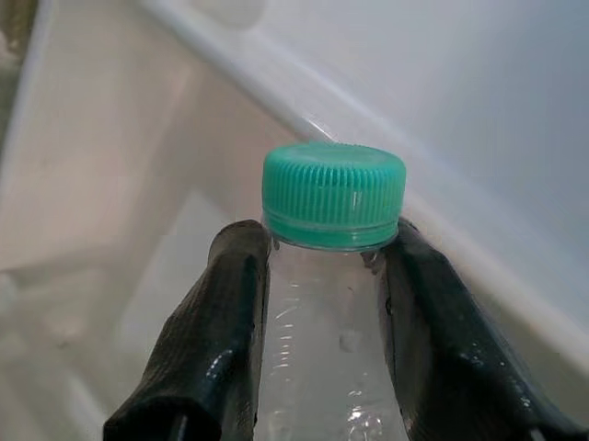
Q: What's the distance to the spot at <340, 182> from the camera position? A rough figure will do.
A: Maybe 0.07 meters.
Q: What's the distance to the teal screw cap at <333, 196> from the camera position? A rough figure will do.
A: Maybe 0.07 meters.
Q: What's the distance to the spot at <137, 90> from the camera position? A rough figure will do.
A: Maybe 0.23 meters.
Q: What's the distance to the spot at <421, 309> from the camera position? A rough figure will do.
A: Maybe 0.06 meters.
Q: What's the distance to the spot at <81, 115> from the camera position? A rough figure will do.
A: Maybe 0.22 meters.
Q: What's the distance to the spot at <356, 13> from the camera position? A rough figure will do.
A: Maybe 0.18 meters.
